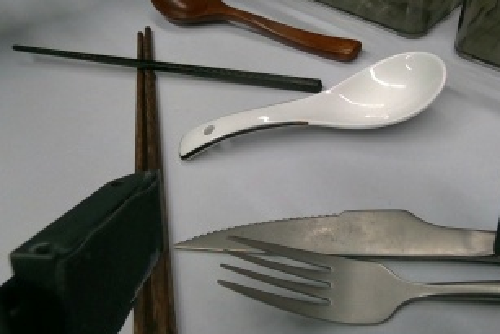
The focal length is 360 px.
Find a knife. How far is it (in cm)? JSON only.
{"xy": [370, 233], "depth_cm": 13.7}
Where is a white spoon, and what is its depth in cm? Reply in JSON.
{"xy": [390, 92], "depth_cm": 17.2}
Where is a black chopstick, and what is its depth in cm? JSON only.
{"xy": [308, 85], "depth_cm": 19.6}
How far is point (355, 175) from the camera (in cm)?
15.8
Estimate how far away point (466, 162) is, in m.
0.15
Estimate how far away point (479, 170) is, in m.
0.15
